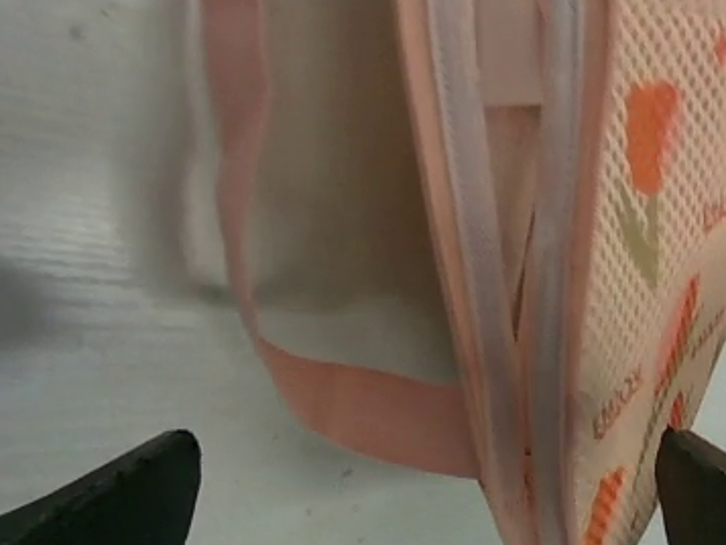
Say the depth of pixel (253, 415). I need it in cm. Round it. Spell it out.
Twenty-one centimetres.
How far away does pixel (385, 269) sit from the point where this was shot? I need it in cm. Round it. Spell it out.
Twenty-two centimetres.
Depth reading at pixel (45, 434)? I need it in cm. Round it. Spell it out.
Eighteen centimetres.
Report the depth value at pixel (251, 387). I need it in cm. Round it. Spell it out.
Twenty-one centimetres.
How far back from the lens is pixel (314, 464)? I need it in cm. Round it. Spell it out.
Twenty-three centimetres.
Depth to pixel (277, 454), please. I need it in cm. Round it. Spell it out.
Twenty-two centimetres.
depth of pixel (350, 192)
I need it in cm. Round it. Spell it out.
Twenty centimetres.
